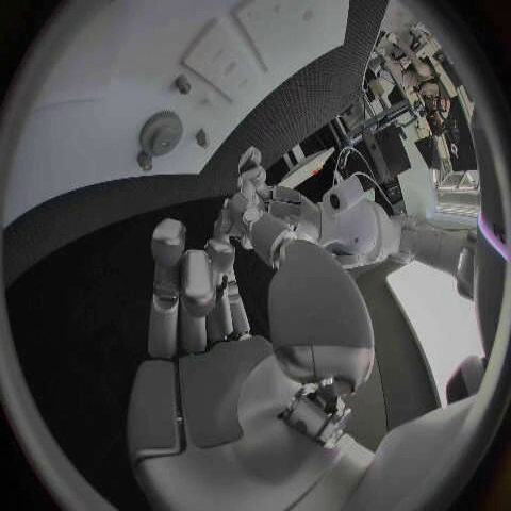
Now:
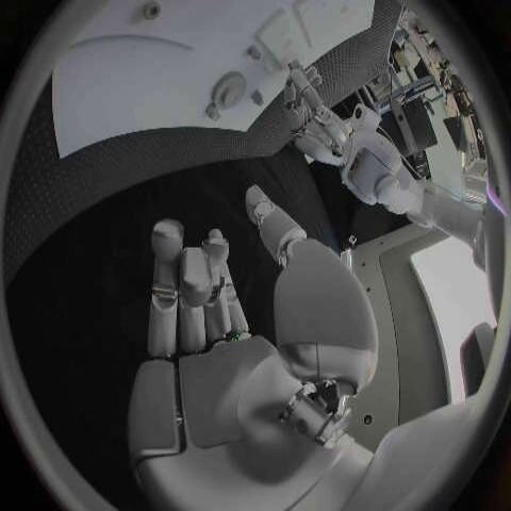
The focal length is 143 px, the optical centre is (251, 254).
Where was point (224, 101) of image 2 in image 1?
[153, 148]
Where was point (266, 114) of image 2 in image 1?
[220, 155]
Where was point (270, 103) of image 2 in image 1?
[223, 143]
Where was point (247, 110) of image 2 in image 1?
[192, 153]
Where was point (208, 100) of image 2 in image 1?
[137, 148]
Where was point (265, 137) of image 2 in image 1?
[225, 177]
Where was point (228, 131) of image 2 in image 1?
[175, 176]
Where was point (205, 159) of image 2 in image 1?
[154, 205]
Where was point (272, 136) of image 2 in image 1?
[233, 176]
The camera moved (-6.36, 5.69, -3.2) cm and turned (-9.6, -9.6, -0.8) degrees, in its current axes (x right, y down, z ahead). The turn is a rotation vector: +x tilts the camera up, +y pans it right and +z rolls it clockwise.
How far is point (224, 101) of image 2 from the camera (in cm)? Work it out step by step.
Match in image 1: (153, 148)
Lens distortion: too large to triangulate
Estimated depth ≈ 17.8 cm
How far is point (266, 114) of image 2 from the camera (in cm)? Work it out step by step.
Match in image 1: (220, 155)
Lens distortion: too large to triangulate
Estimated depth ≈ 32.0 cm
